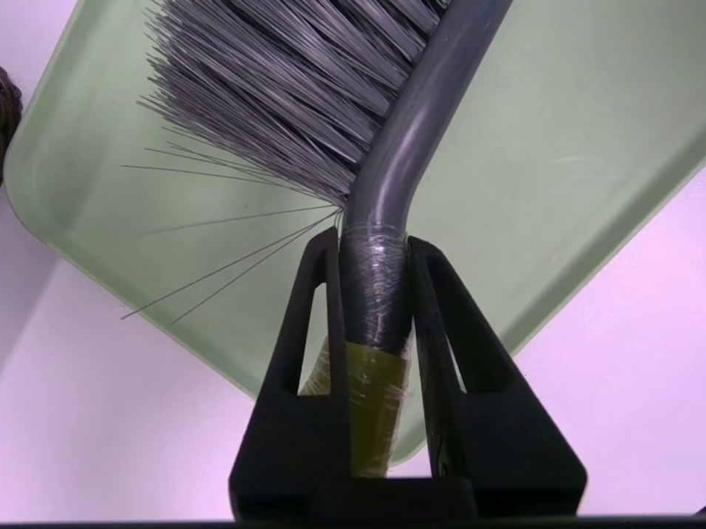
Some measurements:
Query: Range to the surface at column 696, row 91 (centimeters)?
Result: Its depth is about 20.9 centimeters.
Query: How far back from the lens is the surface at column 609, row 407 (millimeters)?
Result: Close to 252 millimeters.
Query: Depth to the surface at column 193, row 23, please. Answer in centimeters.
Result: Depth: 12.4 centimeters.
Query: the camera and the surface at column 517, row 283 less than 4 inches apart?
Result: no
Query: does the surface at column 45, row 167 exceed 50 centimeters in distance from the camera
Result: no
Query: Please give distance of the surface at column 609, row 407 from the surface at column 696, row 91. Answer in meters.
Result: The distance is about 0.157 meters.
